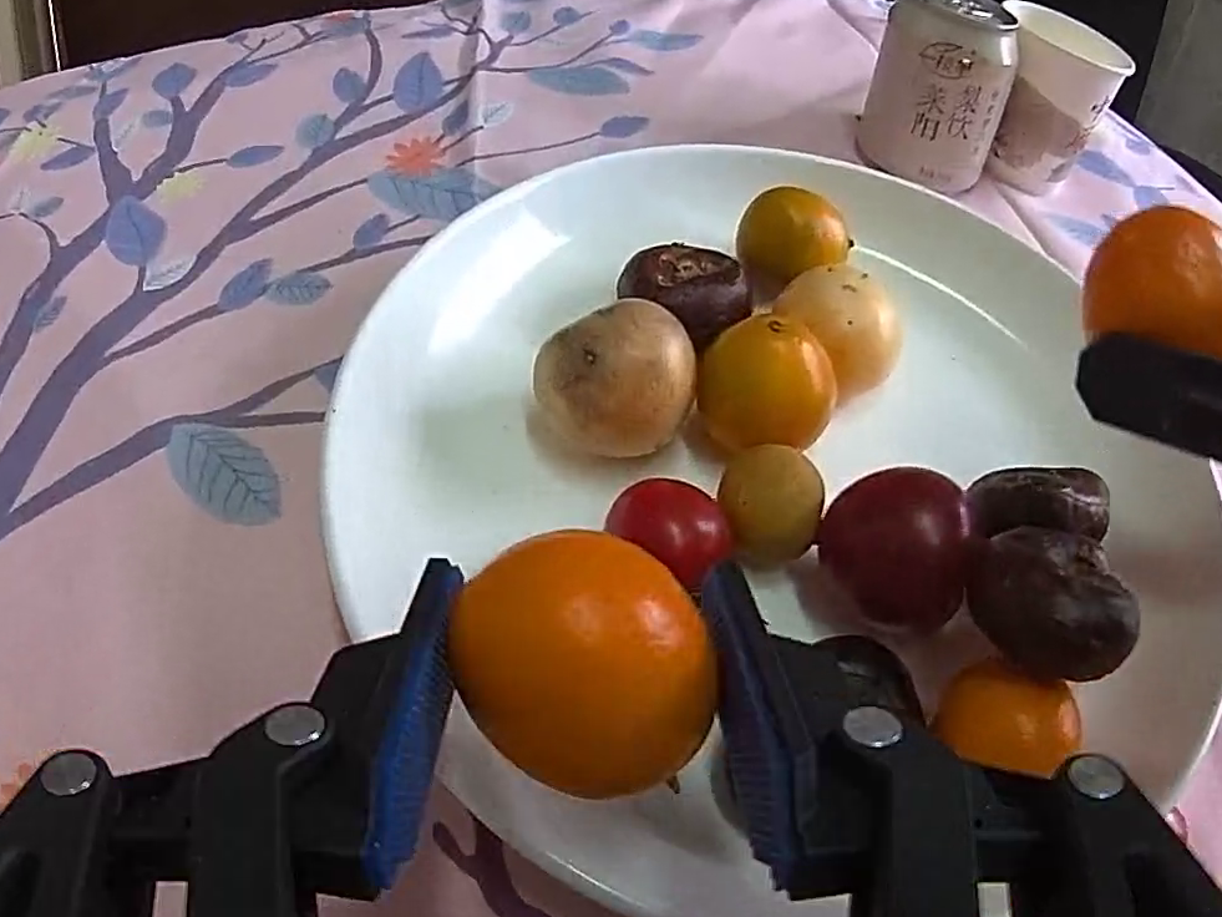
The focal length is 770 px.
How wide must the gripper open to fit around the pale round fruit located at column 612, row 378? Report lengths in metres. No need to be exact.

around 0.04 meters

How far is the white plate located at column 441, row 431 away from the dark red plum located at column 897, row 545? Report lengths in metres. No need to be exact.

around 0.12 meters

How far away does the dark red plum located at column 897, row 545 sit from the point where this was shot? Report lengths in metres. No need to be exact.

around 0.16 meters

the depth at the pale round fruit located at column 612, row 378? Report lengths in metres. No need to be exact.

around 0.18 meters

